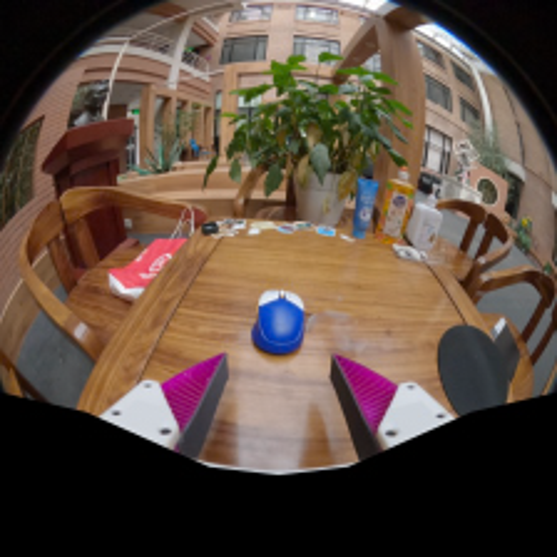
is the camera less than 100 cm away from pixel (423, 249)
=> yes
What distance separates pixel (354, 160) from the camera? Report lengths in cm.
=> about 83.3 cm
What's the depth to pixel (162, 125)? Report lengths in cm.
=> about 401.7 cm
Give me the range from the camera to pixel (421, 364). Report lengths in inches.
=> about 9.3 in
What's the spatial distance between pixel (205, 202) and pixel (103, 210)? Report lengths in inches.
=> about 32.6 in
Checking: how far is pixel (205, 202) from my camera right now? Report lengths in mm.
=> about 1529 mm
